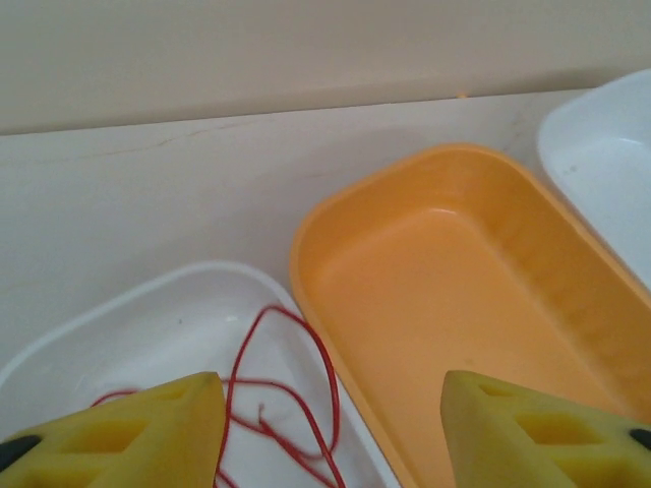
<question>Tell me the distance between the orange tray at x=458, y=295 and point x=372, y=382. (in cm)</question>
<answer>8.5cm</answer>
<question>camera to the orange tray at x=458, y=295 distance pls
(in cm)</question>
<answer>27.6cm</answer>
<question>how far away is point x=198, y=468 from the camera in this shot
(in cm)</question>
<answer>7.8cm</answer>
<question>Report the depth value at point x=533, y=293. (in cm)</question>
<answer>27.4cm</answer>
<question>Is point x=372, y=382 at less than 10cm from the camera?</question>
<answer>No</answer>
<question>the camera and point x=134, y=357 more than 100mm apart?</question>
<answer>Yes</answer>
